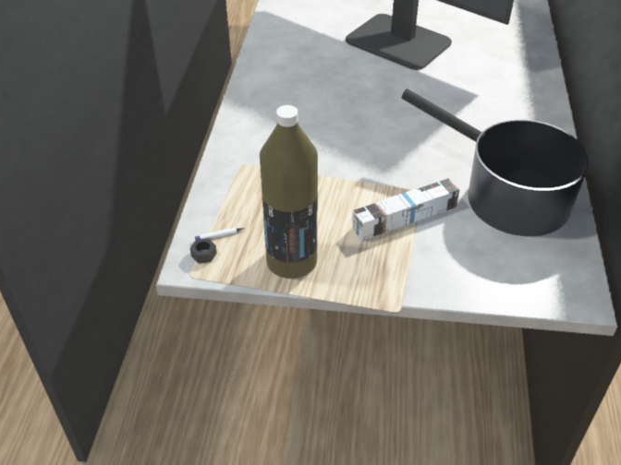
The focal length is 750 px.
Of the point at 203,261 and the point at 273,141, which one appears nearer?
the point at 273,141

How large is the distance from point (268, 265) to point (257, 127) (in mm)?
399

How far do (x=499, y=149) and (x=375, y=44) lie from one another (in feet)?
1.632

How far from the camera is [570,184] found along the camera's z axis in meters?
1.254

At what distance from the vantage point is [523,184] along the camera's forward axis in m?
1.422

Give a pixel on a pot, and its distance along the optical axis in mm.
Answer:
(519, 164), 1454 mm

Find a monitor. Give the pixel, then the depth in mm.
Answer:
(414,39), 1791 mm

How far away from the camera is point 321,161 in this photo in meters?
1.478

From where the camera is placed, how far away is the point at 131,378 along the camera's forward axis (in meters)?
1.873

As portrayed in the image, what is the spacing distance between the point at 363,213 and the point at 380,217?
3.0 cm

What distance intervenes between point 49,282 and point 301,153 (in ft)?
2.079

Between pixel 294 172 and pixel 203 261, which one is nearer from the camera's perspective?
pixel 294 172

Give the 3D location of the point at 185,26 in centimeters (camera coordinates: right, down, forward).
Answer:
(-36.8, -60.7, 221.1)

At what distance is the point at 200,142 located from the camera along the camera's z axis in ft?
8.252

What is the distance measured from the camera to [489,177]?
4.218ft

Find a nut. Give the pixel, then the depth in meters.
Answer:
[205, 255], 1.271 meters

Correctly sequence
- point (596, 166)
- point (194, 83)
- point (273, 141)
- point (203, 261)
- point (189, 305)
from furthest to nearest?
point (194, 83)
point (189, 305)
point (596, 166)
point (203, 261)
point (273, 141)

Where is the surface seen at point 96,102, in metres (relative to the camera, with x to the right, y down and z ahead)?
(-0.451, -0.274, 1.596)

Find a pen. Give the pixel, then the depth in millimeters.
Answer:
(219, 233), 1321 millimeters

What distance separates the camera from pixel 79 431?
166.0 centimetres

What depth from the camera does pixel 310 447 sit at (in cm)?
173.3
